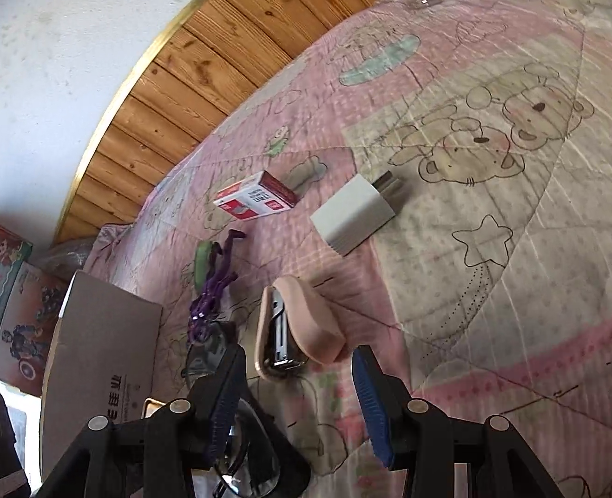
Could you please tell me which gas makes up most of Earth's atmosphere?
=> Nitrogen
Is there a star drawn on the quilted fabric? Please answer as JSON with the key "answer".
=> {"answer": "yes"}
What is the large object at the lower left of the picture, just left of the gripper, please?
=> It is a cardboard box.
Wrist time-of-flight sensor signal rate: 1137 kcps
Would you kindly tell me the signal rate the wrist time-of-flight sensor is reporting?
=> 1137 kcps
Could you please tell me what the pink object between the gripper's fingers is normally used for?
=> It is normally used for fastening sheets of paper together with staples.
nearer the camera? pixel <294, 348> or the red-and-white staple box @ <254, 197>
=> Pixel <294, 348>.
